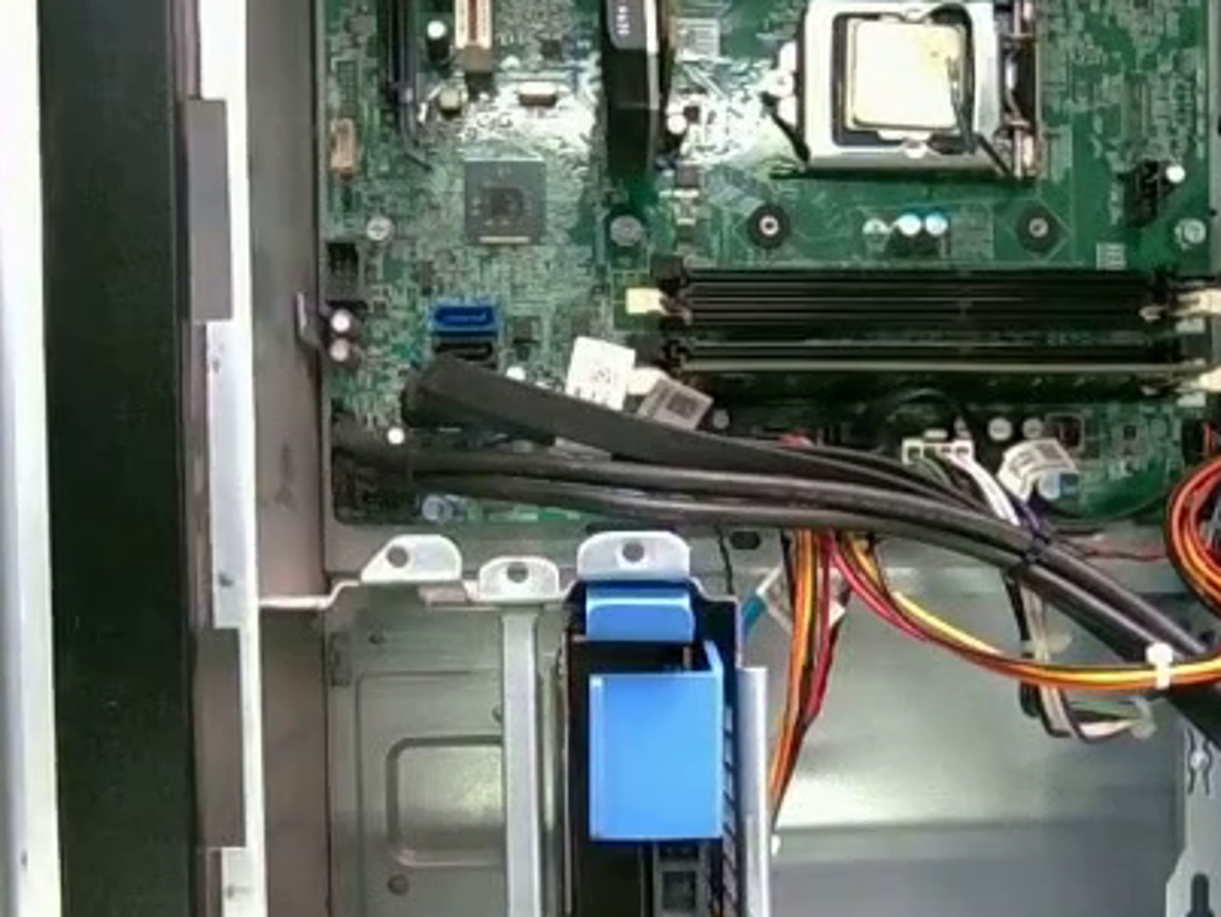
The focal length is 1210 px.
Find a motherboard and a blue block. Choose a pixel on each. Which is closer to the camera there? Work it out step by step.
Motherboard: pixel (830, 162), depth ~ 32.3 cm
Blue block: pixel (654, 721), depth ~ 18.6 cm
Compare the depths: 18.6 < 32.3
Closer: blue block
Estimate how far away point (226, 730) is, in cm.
17.3
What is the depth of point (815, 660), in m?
0.279
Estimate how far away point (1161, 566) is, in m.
0.338
